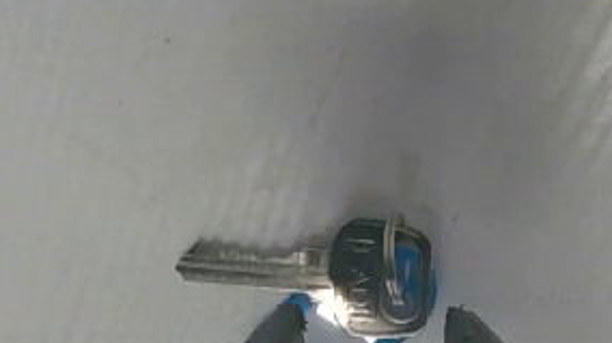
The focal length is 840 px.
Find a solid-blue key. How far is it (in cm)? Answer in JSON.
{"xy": [382, 275], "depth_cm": 16.7}
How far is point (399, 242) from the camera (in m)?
0.165
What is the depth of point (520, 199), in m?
0.163
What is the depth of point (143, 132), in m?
0.166
